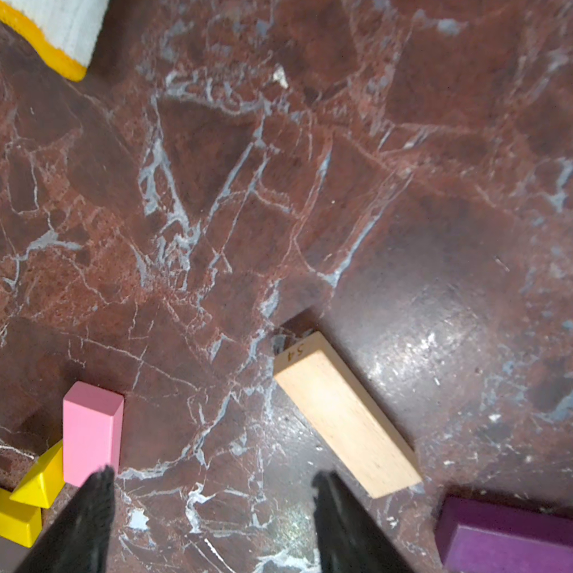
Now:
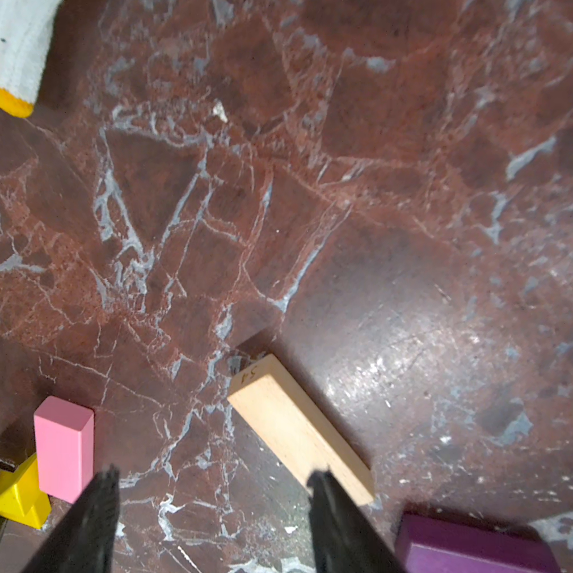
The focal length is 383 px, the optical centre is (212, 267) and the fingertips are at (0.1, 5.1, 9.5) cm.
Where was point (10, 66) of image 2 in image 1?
[67, 25]
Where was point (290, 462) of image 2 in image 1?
[336, 443]
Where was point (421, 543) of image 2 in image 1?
[467, 525]
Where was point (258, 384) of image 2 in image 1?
[308, 361]
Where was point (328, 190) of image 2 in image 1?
[389, 159]
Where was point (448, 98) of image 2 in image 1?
[520, 61]
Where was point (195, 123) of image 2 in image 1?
[253, 89]
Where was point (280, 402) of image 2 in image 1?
[330, 380]
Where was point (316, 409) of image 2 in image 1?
[362, 388]
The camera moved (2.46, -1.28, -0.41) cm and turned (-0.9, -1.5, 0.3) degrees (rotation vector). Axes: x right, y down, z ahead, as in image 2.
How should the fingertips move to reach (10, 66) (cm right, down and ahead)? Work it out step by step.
Same point in image 1: (67, 25)
Lens distortion: small
With the camera's turn undone = (67, 25) rotated by (0.9, 1.5, -0.3) degrees = (76, 20)
Shift in x = 76 − 10 = 66 px
Pixels from centre = 76 − 212 = -136 px
Depth = (focal length × move right − pixels from centre × move ahead) ÷ shift = (383 × 2.46 − (-136) × (-0.41)) ÷ 66 = (942.18 − 55.76) ÷ 66 = 886.42 ÷ 66 = 13.4 cm
Right of the camera ≈ -7.1 cm
Down from the camera ≈ -6.6 cm
Offset = (right, down, depth) − fingertips = (-7.1, -6.6, 13.4) − (0.1, 5.1, 9.5) = (-7.2, -11.7, 3.9) cm
Between the fingers? no
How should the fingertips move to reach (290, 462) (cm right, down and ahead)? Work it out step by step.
Same point in image 1: (336, 443)
Lens distortion: small
With the camera's turn undone = (336, 443) rotated by (0.9, 1.5, -0.3) degrees = (347, 437)
Shift in x = 347 − 290 = 57 px
Pixels from centre = 347 − 212 = 135 px
Depth = (focal length × move right − pixels from centre × move ahead) ÷ shift = (383 × 2.46 − 135 × (-0.41)) ÷ 57 = (942.18 − (-55.35)) ÷ 57 = 997.53 ÷ 57 = 17.5 cm
Right of the camera ≈ 3.6 cm
Down from the camera ≈ 8.3 cm
Offset = (right, down, depth) − fingertips = (3.6, 8.3, 17.5) − (0.1, 5.1, 9.5) = (3.5, 3.2, 8.0) cm
Between the fingers? no
